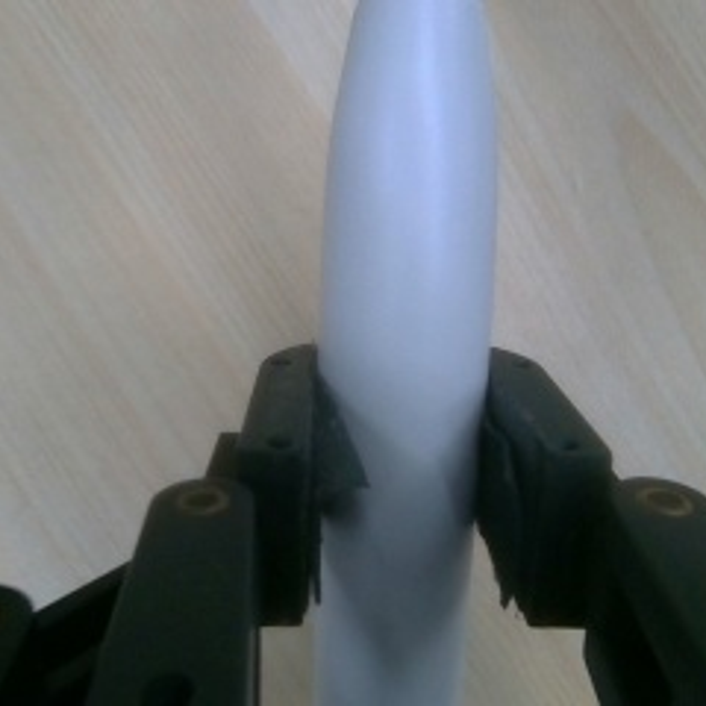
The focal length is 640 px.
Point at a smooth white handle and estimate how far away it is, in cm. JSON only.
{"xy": [410, 222], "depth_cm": 8.1}
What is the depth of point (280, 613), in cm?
7.5
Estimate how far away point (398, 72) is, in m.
0.079
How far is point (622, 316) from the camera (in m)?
0.175
